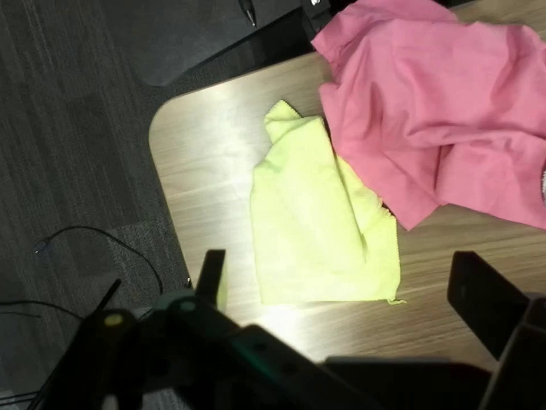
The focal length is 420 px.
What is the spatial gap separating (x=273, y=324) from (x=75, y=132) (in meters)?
1.013

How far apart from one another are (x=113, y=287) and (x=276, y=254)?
0.967 metres

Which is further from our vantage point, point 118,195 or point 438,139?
point 118,195

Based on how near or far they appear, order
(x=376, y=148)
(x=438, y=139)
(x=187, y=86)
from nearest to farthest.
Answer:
(x=438, y=139)
(x=376, y=148)
(x=187, y=86)

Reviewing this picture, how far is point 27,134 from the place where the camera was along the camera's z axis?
1.252 m

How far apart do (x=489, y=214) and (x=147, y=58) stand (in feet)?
1.297

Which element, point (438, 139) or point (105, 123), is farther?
point (105, 123)

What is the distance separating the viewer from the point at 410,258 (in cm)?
47.0

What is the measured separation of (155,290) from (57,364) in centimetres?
44.7

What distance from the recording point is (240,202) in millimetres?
478

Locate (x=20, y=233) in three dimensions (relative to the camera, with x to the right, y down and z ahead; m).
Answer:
(-0.805, 0.090, 1.304)

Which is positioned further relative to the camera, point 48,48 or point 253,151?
point 48,48

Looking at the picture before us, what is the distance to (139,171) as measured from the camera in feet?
4.057

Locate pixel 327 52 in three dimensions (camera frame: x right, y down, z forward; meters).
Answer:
(0.057, -0.159, 0.437)

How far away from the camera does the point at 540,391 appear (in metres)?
0.078

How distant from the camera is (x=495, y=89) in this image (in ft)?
1.375

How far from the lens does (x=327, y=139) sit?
429mm

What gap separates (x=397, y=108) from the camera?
39.8cm

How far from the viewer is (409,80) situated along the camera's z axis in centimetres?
40.9

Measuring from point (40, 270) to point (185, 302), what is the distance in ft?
4.647

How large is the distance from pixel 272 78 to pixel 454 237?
10.40 inches

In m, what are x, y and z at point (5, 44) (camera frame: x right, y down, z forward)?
(-0.790, -0.476, 1.214)

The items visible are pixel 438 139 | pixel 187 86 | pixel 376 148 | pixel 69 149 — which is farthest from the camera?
pixel 69 149
